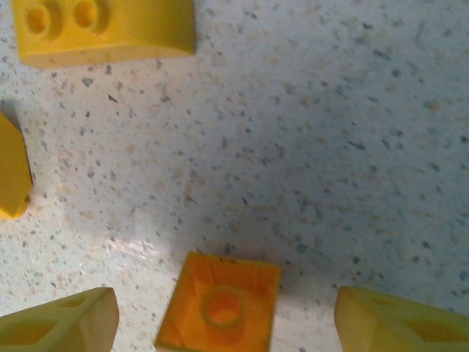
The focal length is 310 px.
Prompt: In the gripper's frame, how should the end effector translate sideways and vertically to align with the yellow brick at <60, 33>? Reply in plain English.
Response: The gripper should go 5.0 cm left and 7.4 cm up.

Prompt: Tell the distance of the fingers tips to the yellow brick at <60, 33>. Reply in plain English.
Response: The yellow brick at <60, 33> is 9.6 cm away.

